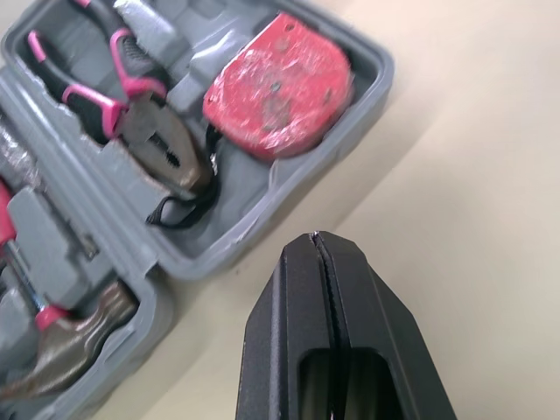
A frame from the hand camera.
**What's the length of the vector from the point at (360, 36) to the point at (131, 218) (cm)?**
11.9cm.

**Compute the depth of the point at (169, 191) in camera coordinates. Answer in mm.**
146mm.

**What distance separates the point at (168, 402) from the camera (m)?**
0.134m.

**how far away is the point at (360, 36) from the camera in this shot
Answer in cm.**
13.6cm.

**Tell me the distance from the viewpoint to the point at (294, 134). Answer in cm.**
13.0cm.

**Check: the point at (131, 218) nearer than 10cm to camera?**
Nope.

